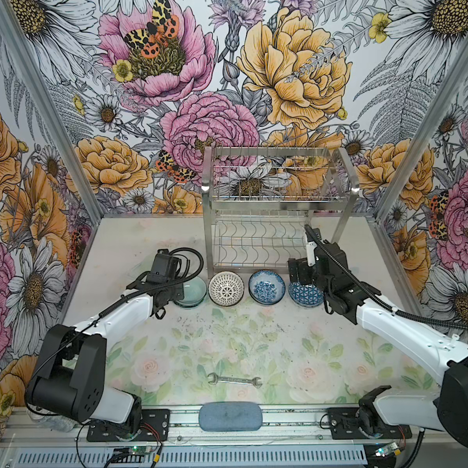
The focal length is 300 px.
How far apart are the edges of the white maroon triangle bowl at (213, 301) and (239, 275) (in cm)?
11.9
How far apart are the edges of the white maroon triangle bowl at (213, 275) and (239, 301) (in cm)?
11.8
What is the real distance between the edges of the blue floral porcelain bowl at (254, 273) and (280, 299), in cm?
11.7
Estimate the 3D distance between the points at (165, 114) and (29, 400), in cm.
81.9
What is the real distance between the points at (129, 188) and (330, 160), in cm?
74.6
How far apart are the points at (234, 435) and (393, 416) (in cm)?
36.9
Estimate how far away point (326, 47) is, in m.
0.810
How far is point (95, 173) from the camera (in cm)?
110.1
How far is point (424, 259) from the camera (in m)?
1.015
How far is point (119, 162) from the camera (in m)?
1.064
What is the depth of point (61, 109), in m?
0.917
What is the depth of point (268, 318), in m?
0.948
